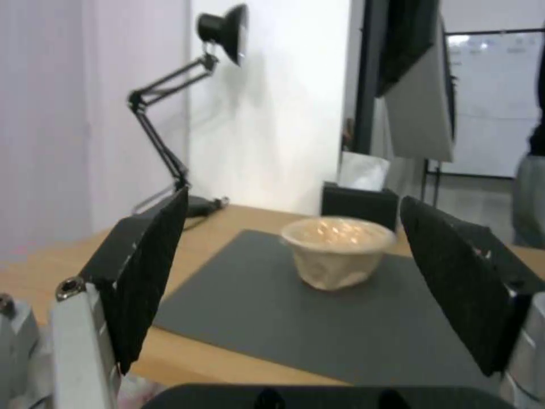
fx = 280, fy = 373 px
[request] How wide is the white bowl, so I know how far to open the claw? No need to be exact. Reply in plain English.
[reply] The width across the white bowl works out to 12 centimetres.
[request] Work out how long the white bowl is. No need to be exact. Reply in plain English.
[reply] The object referred to as the white bowl is roughly 18 centimetres long.
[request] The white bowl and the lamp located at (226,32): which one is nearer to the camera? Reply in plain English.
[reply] Of the white bowl and the lamp located at (226,32), the one in front from the camera's view is the white bowl.
